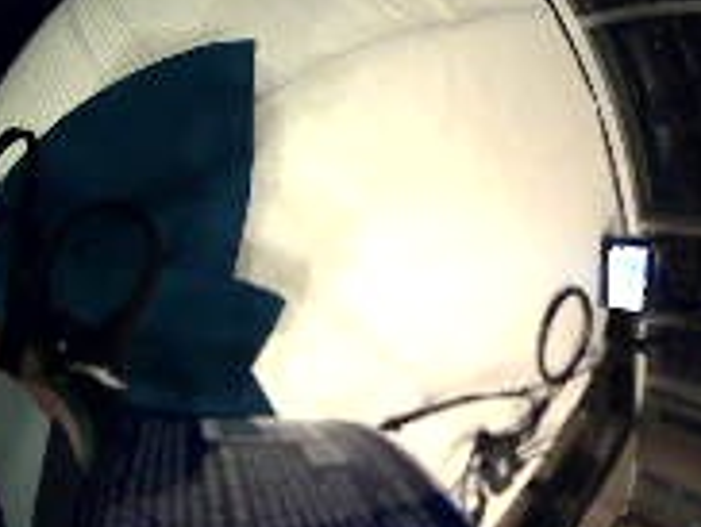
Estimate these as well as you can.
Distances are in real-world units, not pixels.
So how far is the spot at (375,155) from the spot at (186,251)? Roughly is fine. Roughly 159 mm.
how far away is the spot at (310,363) from the spot at (591,194)
Roughly is fine. Roughly 560 mm.
Could you tell me how far apart the spot at (279,217) and the spot at (479,444) really are? Roughly is fine. Roughly 346 mm.
how far away is the spot at (479,444) from the camera in this shot
Roughly is fine. Roughly 297 mm.
What's the distance from my viewpoint to the spot at (310,363)? Roughly is fine. Roughly 223 mm.
Work out whether the spot at (494,105) or the spot at (375,155) is the more distant one. The spot at (494,105).
